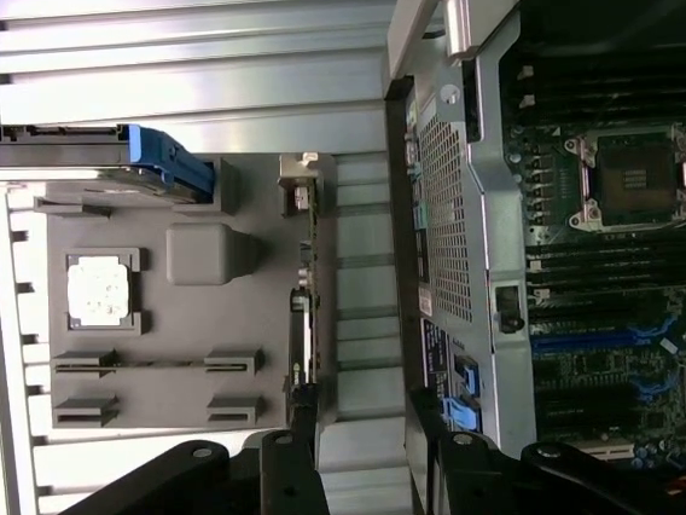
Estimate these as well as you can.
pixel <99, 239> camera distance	35.5 centimetres
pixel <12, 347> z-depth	36.2 centimetres
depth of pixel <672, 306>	35.5 centimetres
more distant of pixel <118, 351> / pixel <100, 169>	pixel <118, 351>
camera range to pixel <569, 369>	35.3 centimetres
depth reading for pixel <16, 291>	36.2 centimetres
